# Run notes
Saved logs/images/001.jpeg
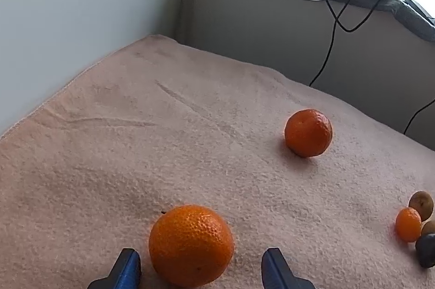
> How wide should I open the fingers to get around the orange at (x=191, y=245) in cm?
3.7
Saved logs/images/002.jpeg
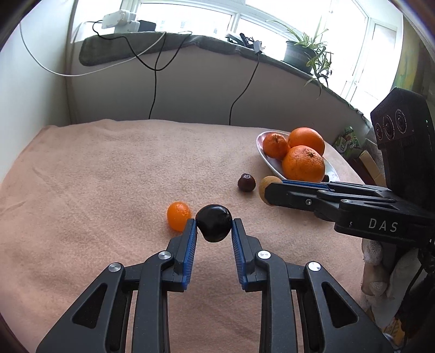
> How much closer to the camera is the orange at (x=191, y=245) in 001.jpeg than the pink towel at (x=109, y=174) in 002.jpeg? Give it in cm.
7.6
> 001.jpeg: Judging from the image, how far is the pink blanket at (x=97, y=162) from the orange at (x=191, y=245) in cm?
9.0
